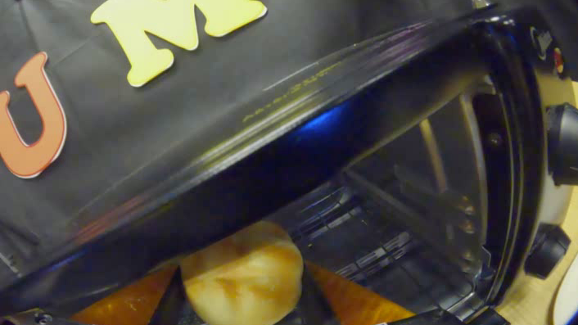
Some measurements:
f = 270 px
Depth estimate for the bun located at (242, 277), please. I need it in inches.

In camera coordinates, the bun located at (242, 277) has a depth of 4.3 inches.

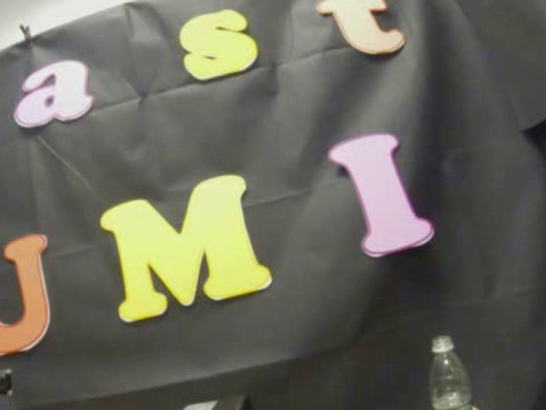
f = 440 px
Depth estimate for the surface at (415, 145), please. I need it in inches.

In camera coordinates, the surface at (415, 145) has a depth of 38.0 inches.

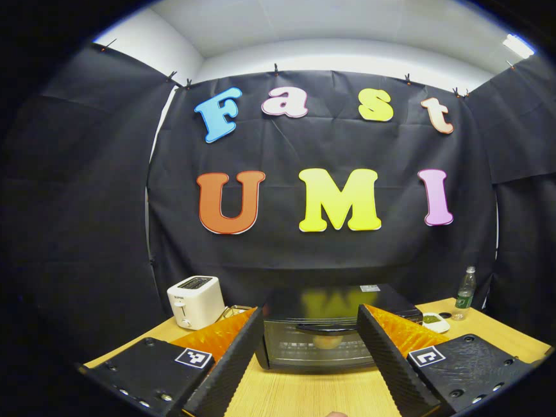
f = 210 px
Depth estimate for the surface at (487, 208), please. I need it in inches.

In camera coordinates, the surface at (487, 208) has a depth of 22.2 inches.

